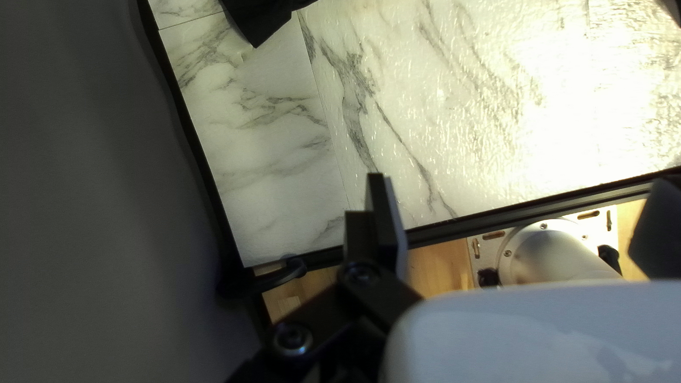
Query: what's the real distance the spot at pixel 86,226 to the spot at pixel 208,295
Answer in a sentence.
Result: A straight line from the spot at pixel 86,226 to the spot at pixel 208,295 would be 0.21 m long.
Query: What is the distance between the camera and the spot at pixel 135,58? Answer in a sentence.
Result: The distance between the camera and the spot at pixel 135,58 comes out to 0.46 m.
Query: The spot at pixel 581,133 vs the spot at pixel 86,226, which is nearer the lens? Answer in a sentence.
Result: Looking at the spot at pixel 581,133 and the spot at pixel 86,226, what sits nearer the lens is the spot at pixel 86,226.
Query: How much distance separates the camera from the spot at pixel 208,295? Answer in a sentence.
Result: Looking through the camera, the spot at pixel 208,295 is about 0.53 m away.
